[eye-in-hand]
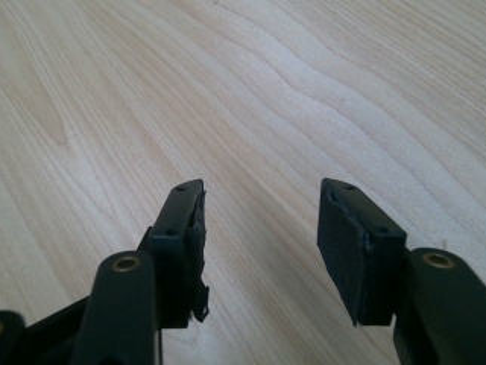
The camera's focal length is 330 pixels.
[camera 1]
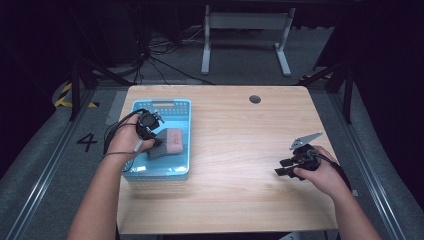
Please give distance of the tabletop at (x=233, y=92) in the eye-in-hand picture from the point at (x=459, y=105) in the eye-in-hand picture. 10.4 cm.
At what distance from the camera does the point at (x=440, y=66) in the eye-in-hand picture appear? 15.5 cm.
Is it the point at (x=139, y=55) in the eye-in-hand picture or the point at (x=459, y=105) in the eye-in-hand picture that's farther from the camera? The point at (x=139, y=55) in the eye-in-hand picture.
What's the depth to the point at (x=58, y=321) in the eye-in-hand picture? 6.1 cm.
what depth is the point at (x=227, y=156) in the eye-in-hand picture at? 15.7 cm.
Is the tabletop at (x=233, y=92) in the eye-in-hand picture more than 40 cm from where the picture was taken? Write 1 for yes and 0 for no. 0
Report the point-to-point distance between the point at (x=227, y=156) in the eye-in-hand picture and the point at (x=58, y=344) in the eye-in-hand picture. 11.0 cm.
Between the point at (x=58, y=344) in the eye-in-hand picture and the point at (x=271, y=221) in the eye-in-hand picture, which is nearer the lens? The point at (x=58, y=344) in the eye-in-hand picture.
